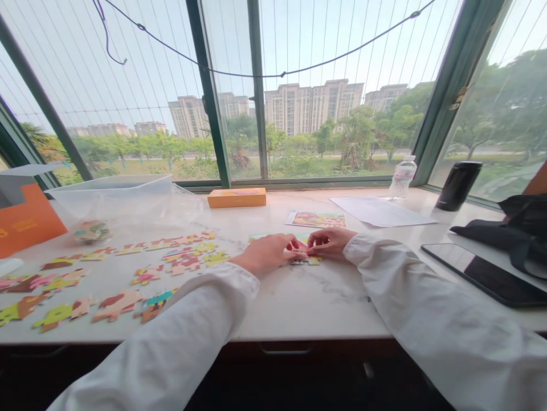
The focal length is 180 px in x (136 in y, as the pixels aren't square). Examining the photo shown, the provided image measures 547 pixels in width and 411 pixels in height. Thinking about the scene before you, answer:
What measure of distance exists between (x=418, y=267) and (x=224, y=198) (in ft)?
1.934

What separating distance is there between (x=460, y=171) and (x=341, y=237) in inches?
21.73

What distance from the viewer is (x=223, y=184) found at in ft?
2.838

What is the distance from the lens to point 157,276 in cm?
34.7

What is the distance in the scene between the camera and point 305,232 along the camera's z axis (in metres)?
0.490

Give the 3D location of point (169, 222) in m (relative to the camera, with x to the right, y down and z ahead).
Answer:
(-0.326, 0.072, 0.555)

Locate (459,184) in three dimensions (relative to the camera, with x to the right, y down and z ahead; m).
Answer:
(0.598, -0.088, 0.598)

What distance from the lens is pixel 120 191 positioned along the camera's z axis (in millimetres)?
558

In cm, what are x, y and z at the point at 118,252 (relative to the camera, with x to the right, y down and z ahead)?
(-38.1, 15.1, 43.4)

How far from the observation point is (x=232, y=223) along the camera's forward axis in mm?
569

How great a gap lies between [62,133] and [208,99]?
2.235ft

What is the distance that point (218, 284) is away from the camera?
0.832 feet

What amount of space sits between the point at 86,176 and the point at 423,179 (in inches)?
67.49

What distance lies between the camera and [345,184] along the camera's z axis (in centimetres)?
94.6

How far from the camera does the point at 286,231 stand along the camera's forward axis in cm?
50.9

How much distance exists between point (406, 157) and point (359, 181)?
0.284 meters

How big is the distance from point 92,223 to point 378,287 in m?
0.693

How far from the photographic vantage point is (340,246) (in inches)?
14.74
